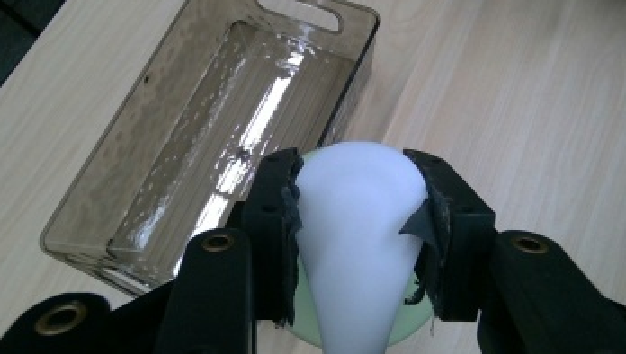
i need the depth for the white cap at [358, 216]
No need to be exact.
9 centimetres from the camera.
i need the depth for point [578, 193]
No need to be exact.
32 centimetres from the camera.
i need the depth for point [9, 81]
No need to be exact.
40 centimetres from the camera.
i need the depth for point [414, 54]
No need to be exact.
37 centimetres from the camera.
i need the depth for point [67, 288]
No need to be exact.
34 centimetres from the camera.
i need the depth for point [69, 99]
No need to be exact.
39 centimetres from the camera.
